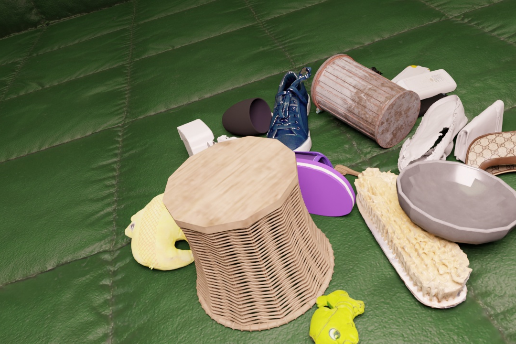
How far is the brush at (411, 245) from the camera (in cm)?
67.2
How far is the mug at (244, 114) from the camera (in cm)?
104.1
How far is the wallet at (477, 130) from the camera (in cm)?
80.4
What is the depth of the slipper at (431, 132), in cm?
81.2
